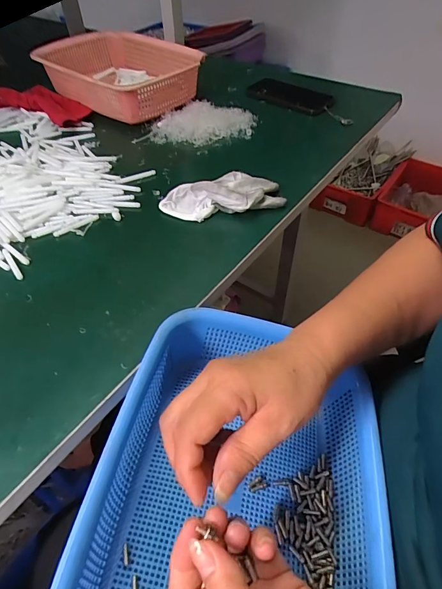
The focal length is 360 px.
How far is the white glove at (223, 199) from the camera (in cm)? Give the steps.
Edges: (158, 206), (279, 185)
Real span across the view ~ 15.8 cm
Span in pixels = sqrt((279 - 158)**2 + (206 - 185)**2) = 123 px
Distance = focal length * real span / span in pixels = 360 * 15.8 / 123 = 46.2 cm
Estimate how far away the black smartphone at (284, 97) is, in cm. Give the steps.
Edges: (249, 86), (330, 108)
Real span across the view ~ 15.6 cm
Span in pixels = sqrt((330 - 249)**2 + (108 - 86)**2) = 84 px
Distance = focal length * real span / span in pixels = 360 * 15.6 / 84 = 66.9 cm
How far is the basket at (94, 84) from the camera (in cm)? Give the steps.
Edges: (31, 53), (196, 95)
Real span across the view ~ 31.8 cm
Span in pixels = sqrt((196 - 31)**2 + (95 - 53)**2) = 170 px
Distance = focal length * real span / span in pixels = 360 * 31.8 / 170 = 67.3 cm
